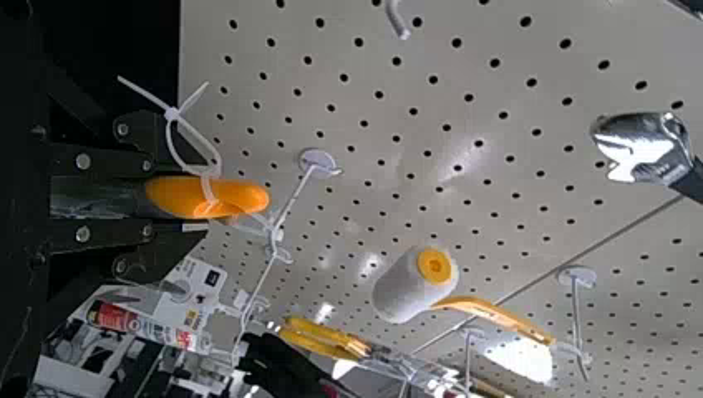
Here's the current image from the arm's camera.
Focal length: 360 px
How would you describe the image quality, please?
Slightly blurry and grainy, with bright glare spots.

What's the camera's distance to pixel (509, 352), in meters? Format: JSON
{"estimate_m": 0.506}

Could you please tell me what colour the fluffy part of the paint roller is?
The fluffy part of the roller is white.

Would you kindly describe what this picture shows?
A dark gripper is at the left near an orange object with a white zip tie, in front of a perforated board with hooks, a small paint roller and other tools.

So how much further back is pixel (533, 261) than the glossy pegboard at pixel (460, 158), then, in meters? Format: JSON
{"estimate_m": 0.069}

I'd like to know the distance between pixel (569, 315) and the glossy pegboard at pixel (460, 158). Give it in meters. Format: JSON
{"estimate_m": 0.266}

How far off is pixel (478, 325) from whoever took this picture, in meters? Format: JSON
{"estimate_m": 0.473}

